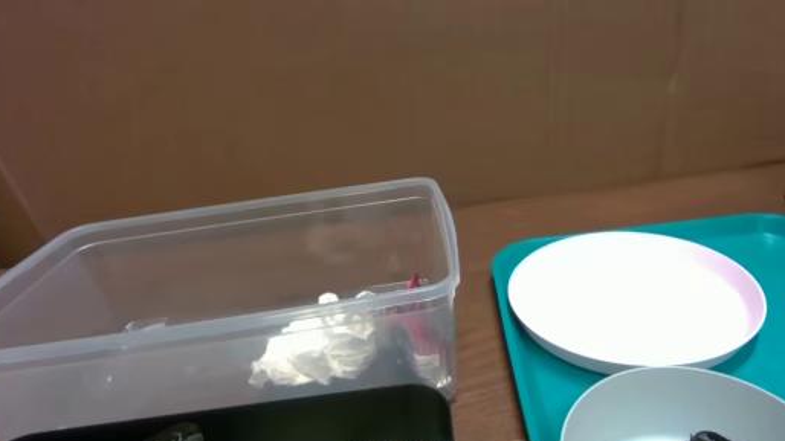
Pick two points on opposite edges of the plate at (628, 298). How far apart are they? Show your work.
Actual span ~ 18.0 cm
Edge pixels: (511, 308), (763, 292)
Span in pixels = sqrt((763 - 511)**2 + (308 - 292)**2) = 253 px
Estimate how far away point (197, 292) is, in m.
0.446
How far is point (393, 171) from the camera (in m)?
0.591
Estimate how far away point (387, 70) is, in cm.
53.1
